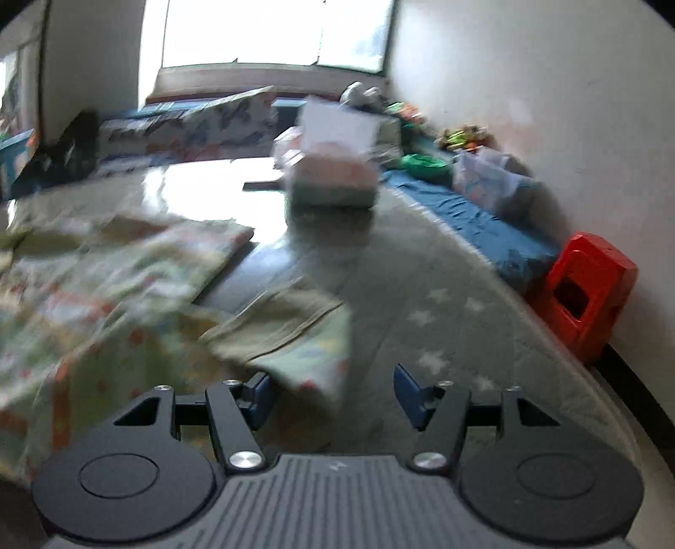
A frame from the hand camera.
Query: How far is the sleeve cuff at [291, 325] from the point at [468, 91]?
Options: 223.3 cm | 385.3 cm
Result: 223.3 cm
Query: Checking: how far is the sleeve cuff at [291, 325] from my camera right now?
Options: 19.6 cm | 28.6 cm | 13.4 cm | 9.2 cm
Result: 19.6 cm
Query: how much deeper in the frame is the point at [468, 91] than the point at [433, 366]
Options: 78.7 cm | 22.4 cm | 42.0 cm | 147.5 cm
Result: 147.5 cm
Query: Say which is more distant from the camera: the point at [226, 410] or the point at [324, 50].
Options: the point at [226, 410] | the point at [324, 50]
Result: the point at [324, 50]
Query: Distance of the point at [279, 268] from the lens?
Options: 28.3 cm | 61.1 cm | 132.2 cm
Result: 28.3 cm
